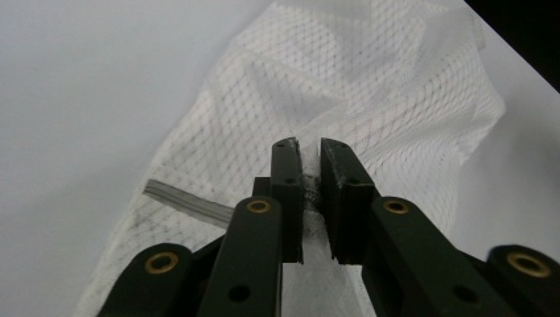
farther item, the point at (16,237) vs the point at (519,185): point at (519,185)
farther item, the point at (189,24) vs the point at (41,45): point at (189,24)
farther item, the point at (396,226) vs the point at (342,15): point at (342,15)
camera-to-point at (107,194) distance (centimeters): 14.4
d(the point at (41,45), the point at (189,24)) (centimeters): 9.0
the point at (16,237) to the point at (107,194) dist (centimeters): 3.8
